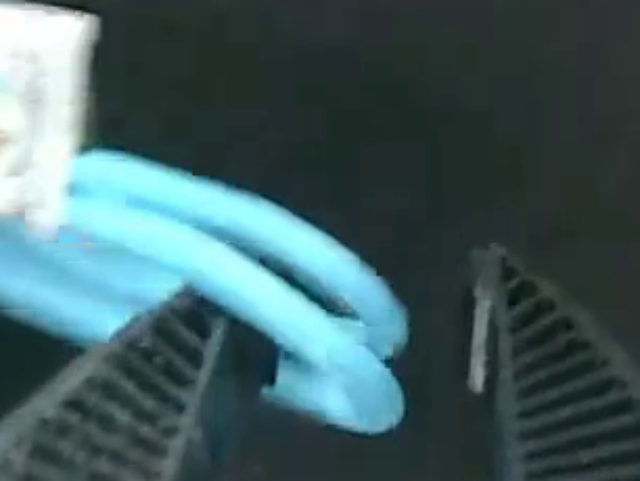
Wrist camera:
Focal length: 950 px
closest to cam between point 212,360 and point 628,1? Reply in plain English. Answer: That's point 212,360.
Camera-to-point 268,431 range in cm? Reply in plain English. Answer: The camera is 29.9 cm from point 268,431.
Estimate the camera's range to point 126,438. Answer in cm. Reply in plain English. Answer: Depth: 10.1 cm.
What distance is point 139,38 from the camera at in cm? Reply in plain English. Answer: Estimated at 32.1 cm.
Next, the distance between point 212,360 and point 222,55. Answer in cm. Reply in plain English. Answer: I get 22.8 cm.
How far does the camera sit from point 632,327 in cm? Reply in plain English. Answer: Roughly 33.9 cm.
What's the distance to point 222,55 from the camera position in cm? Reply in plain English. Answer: Close to 32.7 cm.
